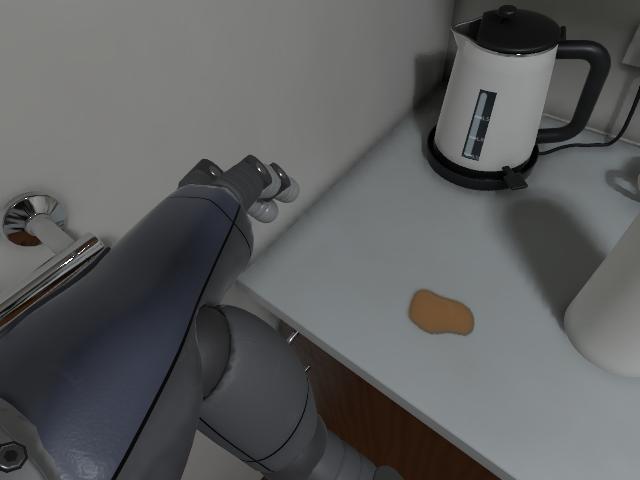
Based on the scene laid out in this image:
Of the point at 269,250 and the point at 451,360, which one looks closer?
the point at 451,360

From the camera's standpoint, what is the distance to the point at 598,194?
0.66 metres

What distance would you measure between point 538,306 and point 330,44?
1.410 feet

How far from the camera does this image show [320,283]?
1.961 feet

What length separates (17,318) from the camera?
0.08m

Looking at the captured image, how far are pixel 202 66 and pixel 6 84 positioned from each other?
0.543ft

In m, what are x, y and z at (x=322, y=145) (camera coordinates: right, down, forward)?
(0.004, -0.141, 0.636)

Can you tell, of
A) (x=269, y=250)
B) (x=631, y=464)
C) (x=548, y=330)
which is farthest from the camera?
(x=269, y=250)

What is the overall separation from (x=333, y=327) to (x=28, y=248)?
345mm

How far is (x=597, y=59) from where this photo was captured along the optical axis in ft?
1.82

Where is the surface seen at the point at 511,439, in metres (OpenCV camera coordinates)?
(0.205, 0.214, 0.456)

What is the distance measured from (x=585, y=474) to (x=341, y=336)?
0.29 meters

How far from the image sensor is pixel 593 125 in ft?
2.45

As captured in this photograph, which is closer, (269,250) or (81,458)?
(81,458)

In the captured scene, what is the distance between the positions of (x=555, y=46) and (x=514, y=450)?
49.0 centimetres

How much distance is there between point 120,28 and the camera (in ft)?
1.09

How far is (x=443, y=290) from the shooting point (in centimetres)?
57.6

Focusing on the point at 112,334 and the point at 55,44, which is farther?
the point at 55,44

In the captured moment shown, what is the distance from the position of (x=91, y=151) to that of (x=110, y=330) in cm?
33.4

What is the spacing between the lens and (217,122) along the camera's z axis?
1.486 feet

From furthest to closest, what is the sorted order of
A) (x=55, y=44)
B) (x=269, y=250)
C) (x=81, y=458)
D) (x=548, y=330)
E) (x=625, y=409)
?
1. (x=269, y=250)
2. (x=548, y=330)
3. (x=625, y=409)
4. (x=55, y=44)
5. (x=81, y=458)

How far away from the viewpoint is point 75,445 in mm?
64

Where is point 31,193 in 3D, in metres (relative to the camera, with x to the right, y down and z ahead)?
(-0.225, -0.036, 0.332)
